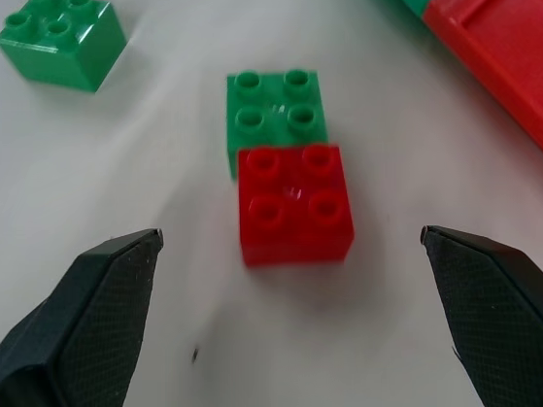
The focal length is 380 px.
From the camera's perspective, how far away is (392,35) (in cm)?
17.2

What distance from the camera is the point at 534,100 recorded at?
4.61 inches

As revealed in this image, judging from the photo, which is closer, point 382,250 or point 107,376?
point 107,376

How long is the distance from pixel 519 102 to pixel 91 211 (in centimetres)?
14.6

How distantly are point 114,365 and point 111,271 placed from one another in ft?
0.058

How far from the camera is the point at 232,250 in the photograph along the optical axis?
0.125 meters

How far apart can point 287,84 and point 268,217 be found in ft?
0.171

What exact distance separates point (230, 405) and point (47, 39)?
142 mm

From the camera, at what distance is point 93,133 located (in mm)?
149

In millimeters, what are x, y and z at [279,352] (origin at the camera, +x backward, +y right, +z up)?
(-110, 2, -43)

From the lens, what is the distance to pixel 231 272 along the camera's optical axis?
12.2 centimetres

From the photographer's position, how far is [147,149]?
0.476 feet

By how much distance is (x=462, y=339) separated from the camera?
0.270ft

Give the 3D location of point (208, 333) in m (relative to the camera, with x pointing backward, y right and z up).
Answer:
(-0.112, -0.019, -0.038)

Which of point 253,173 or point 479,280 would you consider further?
point 253,173

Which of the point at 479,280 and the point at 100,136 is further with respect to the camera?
the point at 100,136

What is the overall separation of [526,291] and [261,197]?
0.211ft

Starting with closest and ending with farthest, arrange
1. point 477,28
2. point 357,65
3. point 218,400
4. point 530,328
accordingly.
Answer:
point 530,328 → point 218,400 → point 477,28 → point 357,65

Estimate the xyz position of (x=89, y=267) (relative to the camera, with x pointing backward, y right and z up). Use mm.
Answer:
(-71, -33, -12)

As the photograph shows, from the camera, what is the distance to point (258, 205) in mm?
106

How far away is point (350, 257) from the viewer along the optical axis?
0.400ft

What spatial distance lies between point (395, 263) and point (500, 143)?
66 millimetres

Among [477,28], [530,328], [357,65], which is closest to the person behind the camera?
[530,328]
